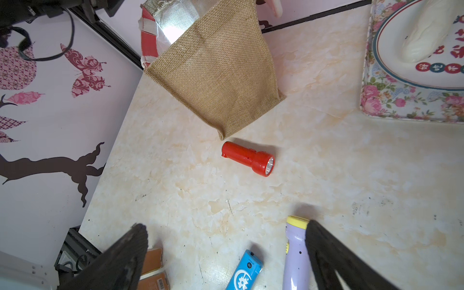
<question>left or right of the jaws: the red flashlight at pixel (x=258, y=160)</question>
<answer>right</answer>
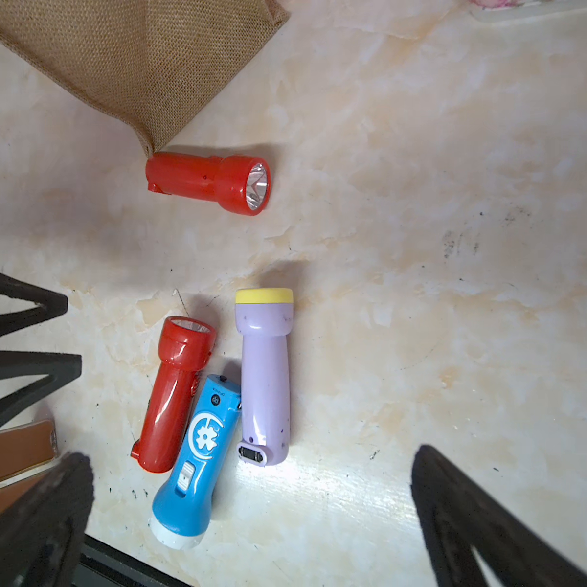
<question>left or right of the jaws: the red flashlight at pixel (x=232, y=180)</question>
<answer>left</answer>
